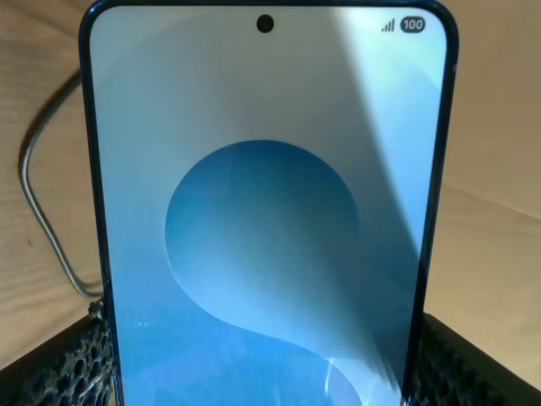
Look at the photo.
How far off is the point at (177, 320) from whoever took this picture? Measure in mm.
Roughly 89 mm from the viewpoint.
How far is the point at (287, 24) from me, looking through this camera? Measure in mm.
Depth: 73 mm.
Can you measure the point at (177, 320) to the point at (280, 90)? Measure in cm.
~5.9 cm
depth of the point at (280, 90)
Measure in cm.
I'd say 7.6 cm.
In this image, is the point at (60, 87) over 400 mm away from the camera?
No
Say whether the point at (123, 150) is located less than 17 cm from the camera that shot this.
Yes
